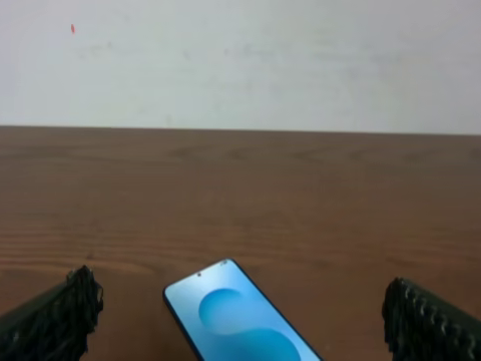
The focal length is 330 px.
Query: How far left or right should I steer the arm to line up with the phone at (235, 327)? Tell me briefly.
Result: Should be 0.004 m to the left.
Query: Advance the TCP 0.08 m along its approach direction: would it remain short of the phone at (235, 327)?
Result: Yep.
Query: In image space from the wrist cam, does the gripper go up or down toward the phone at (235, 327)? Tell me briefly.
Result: Should be down.
